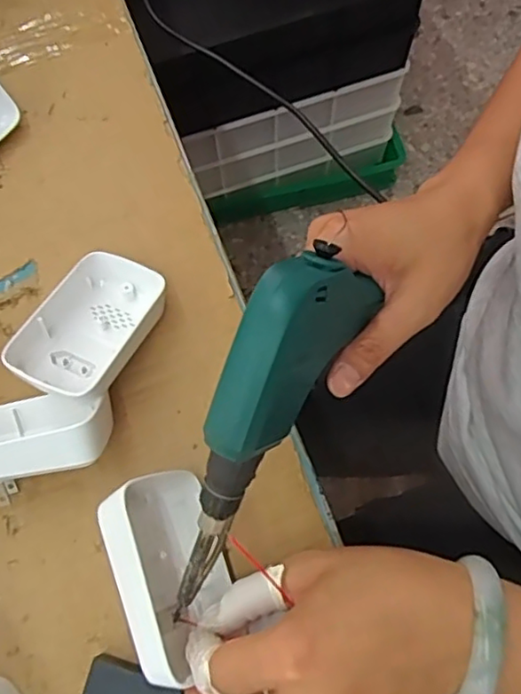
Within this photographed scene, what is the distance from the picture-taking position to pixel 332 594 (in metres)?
0.27

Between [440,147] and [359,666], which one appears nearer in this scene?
[359,666]

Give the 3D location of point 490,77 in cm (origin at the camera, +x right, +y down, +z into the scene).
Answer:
(50.8, -59.7, 134.7)

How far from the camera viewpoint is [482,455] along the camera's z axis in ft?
1.43

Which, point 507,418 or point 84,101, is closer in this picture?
point 507,418

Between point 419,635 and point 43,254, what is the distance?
0.31 m

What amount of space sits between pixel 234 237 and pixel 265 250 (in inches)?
2.72

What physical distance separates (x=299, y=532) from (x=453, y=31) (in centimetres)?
141.1

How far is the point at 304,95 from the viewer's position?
0.99 meters

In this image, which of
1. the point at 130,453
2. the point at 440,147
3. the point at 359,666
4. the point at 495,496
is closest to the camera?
the point at 359,666

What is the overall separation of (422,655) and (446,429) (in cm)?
23.8

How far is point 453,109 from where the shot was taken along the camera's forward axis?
132.0 centimetres

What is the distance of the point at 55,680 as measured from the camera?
32.8 cm

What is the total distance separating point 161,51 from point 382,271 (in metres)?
0.67

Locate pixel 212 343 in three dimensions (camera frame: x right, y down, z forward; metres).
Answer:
(-0.030, -0.002, 0.381)

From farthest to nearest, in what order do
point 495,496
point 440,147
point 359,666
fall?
point 440,147
point 495,496
point 359,666

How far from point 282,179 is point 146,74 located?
754mm

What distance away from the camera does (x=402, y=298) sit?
1.005 feet

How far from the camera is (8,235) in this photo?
41.4 cm

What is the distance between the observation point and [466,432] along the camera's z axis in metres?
0.45

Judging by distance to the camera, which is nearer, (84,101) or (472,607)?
(472,607)

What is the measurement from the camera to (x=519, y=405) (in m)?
0.35

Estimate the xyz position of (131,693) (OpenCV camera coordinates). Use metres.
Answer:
(-0.063, 0.170, 0.309)
